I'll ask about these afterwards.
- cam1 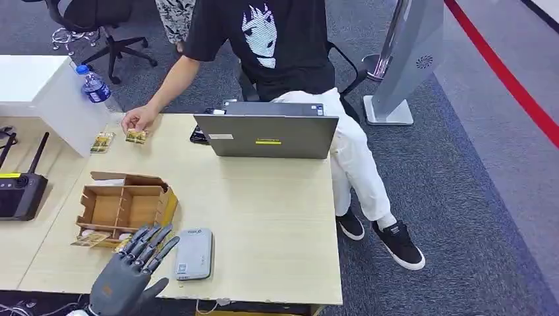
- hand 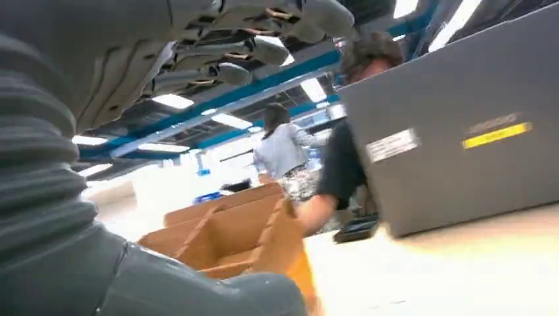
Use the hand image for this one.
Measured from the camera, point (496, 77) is 36.3 centimetres away.
